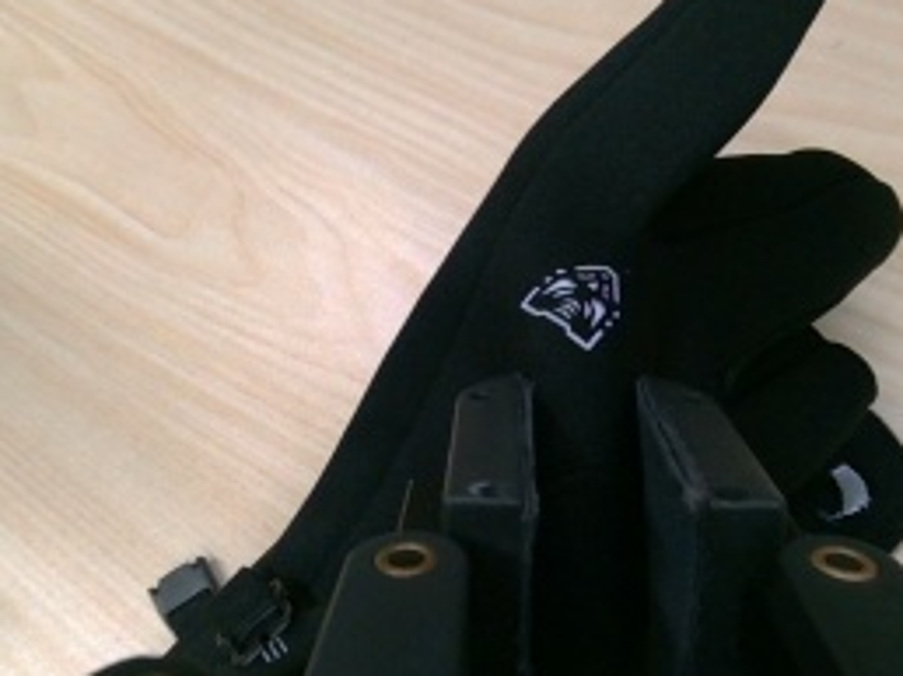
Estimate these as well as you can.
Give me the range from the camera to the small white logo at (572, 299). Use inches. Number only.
3.7

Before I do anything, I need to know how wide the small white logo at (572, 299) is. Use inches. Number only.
0.4

